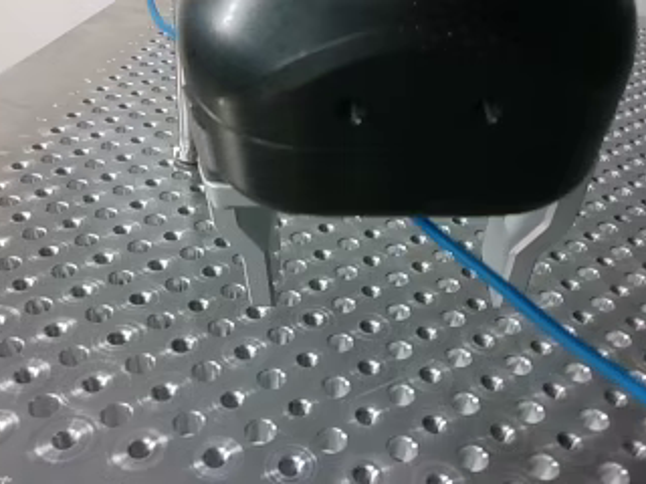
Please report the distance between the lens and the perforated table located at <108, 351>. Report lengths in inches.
Somewhere near 8 in.
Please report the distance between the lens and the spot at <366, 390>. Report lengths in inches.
Somewhere near 7 in.
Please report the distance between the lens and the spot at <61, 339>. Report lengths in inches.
Somewhere near 8 in.
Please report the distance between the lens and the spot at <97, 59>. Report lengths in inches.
Somewhere near 16 in.
